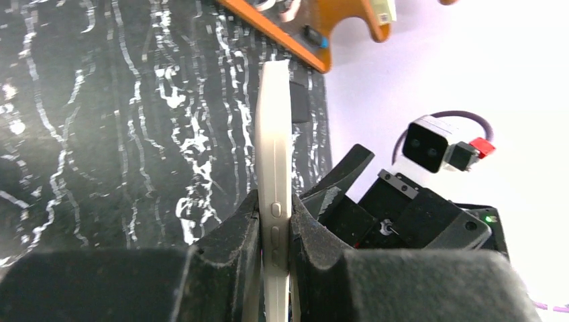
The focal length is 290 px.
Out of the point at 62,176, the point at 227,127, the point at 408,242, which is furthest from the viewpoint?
the point at 227,127

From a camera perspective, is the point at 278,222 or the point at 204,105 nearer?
the point at 278,222

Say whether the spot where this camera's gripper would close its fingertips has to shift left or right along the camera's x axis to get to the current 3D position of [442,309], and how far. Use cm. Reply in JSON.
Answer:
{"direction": "right", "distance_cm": 1.9}

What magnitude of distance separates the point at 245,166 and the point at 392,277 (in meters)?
0.37

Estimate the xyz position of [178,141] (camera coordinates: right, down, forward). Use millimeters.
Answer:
(-102, -22, 295)

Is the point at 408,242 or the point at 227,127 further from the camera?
the point at 227,127

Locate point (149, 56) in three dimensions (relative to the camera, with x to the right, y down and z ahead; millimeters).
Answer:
(-121, -100, 269)

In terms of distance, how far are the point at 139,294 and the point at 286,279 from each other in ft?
0.33

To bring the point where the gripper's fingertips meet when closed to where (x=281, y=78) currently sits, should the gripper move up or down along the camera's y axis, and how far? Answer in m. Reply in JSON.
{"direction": "up", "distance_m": 0.051}

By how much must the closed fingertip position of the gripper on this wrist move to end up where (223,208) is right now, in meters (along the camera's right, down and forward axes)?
(-0.065, 0.037, 0.204)

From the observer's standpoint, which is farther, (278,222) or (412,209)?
(412,209)

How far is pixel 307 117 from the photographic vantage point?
1.995 feet

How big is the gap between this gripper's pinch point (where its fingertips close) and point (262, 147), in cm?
5.7

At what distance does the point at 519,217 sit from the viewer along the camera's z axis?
2.072 ft

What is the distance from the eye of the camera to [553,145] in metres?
0.60

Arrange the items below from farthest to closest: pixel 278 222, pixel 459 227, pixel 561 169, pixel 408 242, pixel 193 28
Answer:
pixel 561 169, pixel 193 28, pixel 408 242, pixel 459 227, pixel 278 222

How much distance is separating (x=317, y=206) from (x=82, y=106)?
0.677 feet

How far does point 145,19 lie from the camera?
268 mm

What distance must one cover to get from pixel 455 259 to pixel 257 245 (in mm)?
76

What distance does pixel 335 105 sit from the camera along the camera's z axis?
791mm

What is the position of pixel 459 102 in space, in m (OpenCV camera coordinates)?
(0.417, -0.142, 0.663)

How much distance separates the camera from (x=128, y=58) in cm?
25.0

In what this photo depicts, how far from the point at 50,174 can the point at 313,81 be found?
1.894 ft

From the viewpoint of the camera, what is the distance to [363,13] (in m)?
0.55

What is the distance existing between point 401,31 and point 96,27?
0.69 metres

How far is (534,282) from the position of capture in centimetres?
63.0

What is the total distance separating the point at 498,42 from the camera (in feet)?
2.04
